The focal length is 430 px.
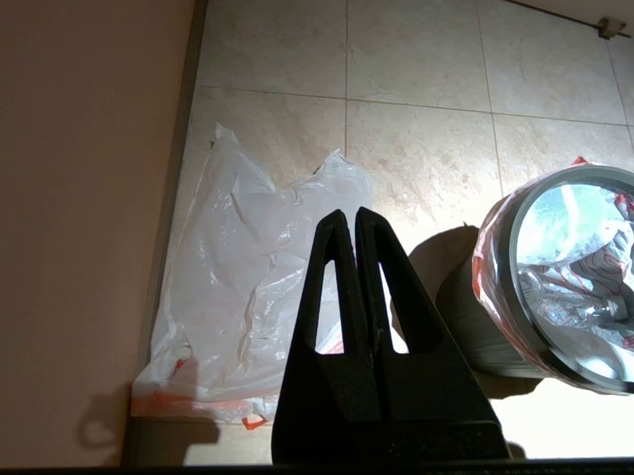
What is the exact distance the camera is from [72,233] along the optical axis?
1.157ft

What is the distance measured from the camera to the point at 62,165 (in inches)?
13.00

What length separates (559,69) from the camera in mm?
970

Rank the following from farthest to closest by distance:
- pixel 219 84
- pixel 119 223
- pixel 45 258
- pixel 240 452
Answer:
pixel 219 84 > pixel 240 452 > pixel 119 223 > pixel 45 258

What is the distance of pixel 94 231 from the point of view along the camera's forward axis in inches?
15.61

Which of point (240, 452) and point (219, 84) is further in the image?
point (219, 84)

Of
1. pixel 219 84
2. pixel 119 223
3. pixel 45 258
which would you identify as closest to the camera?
pixel 45 258

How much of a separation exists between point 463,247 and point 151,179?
0.540m

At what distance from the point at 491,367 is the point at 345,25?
743mm

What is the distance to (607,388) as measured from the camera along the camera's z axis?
419 mm

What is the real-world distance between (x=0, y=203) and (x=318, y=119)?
64.9cm

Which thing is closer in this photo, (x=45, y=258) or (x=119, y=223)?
(x=45, y=258)

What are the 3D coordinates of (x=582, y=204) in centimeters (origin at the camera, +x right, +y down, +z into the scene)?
(31.6, -4.0, 51.7)

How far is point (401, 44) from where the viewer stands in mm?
941

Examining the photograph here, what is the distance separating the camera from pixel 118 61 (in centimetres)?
43.5

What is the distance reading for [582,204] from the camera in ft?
1.694

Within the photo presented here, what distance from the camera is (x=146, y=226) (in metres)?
0.563

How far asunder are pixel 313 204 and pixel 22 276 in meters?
0.382

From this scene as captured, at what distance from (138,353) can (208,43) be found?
0.619 meters

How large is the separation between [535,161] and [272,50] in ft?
1.893

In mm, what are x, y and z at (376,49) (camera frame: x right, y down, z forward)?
(124, -401, 926)

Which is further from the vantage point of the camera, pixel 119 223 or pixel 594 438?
pixel 594 438

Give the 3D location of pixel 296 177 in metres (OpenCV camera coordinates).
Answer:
(-0.039, -0.109, 0.786)
